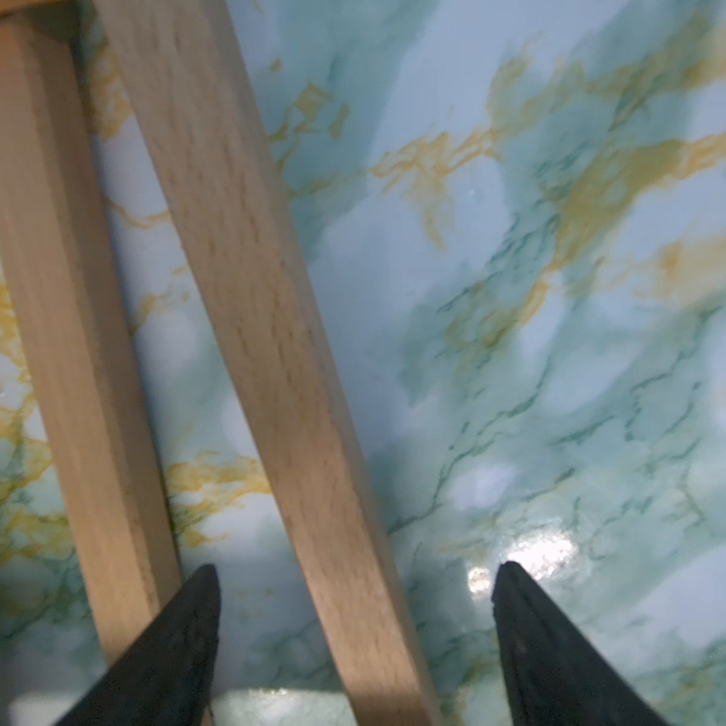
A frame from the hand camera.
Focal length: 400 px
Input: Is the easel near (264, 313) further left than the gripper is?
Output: yes
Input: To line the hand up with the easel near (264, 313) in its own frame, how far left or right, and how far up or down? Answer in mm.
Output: left 16 mm, up 61 mm
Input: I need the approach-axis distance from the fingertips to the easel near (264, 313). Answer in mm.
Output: approx. 7 mm
